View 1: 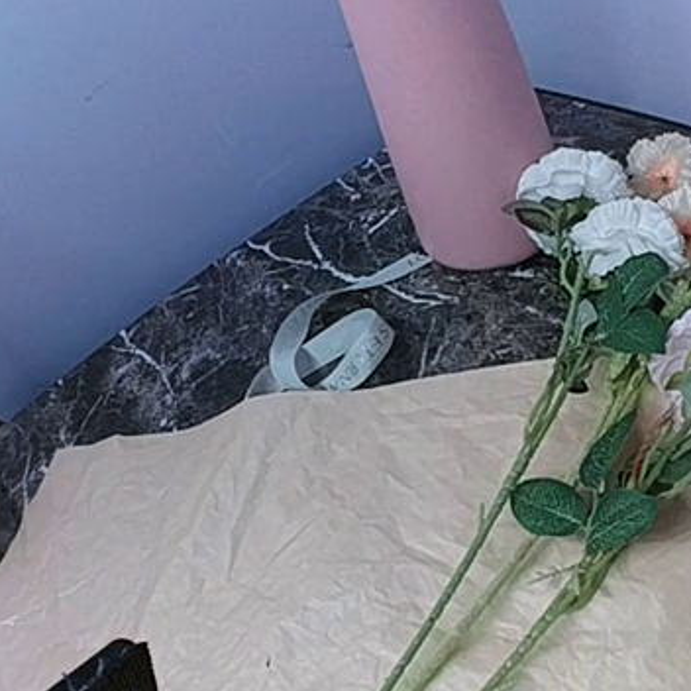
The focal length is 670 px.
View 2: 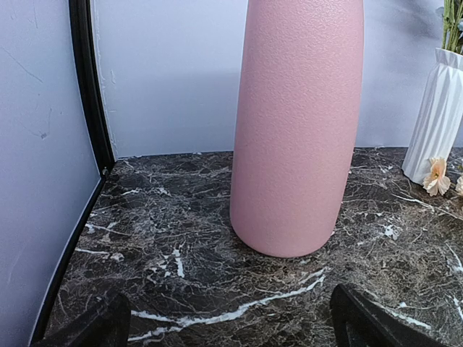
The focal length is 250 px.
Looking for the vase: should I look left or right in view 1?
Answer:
right
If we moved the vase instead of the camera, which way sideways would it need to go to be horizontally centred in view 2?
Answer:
left
